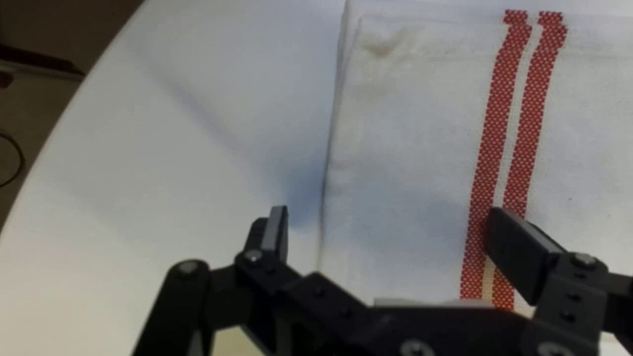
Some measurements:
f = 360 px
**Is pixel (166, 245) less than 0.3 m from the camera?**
Yes

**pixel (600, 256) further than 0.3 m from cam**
No

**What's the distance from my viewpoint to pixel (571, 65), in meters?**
0.16 m

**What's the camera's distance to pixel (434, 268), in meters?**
0.17 m

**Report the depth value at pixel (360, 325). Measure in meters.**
0.08 m

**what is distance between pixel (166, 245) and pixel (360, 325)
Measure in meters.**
0.12 m

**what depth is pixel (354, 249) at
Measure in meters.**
0.17 m

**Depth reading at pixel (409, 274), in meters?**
0.17 m

